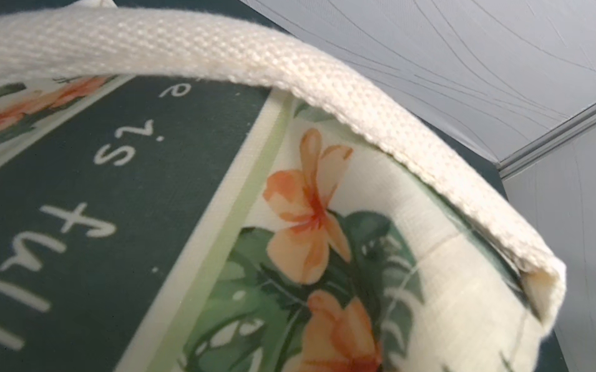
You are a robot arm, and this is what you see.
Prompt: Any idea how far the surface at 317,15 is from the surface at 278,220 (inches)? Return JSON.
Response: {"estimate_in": 21}

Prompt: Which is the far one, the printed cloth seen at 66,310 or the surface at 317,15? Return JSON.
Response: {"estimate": "surface at 317,15"}

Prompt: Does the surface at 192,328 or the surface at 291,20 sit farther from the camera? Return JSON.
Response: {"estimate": "surface at 291,20"}

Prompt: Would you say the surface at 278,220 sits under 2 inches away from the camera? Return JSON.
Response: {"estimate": false}

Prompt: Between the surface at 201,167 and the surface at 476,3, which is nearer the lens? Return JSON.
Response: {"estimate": "surface at 201,167"}

